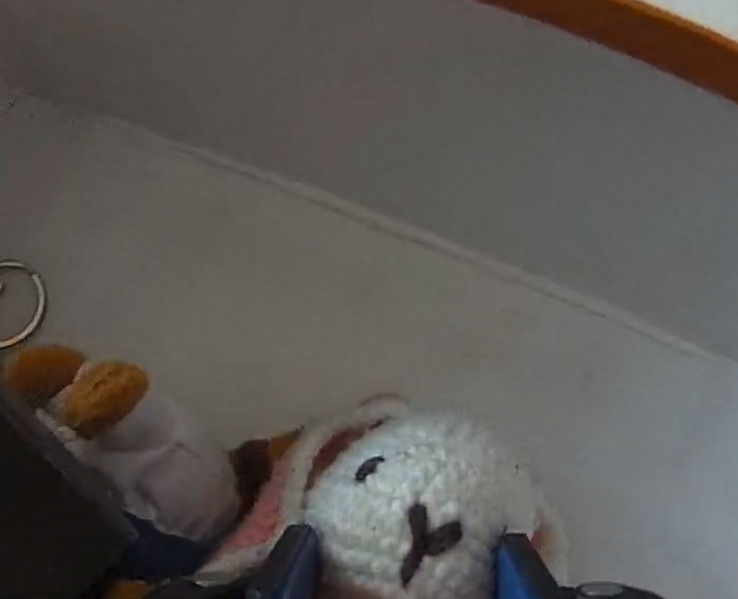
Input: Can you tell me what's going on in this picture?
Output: A gripper is positioned around a white crocheted toy with dark stitched features, with another soft toy with orange feet and a metal ring nearby on a pale surface.
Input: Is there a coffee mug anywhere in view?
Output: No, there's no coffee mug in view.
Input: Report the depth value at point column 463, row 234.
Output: 20.5 cm
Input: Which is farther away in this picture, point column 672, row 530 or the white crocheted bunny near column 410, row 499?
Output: point column 672, row 530
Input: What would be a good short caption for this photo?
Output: Gripper reaching for a crocheted toy
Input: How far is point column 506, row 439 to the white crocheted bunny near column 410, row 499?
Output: 8.2 cm
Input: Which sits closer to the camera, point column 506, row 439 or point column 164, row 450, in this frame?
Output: point column 164, row 450
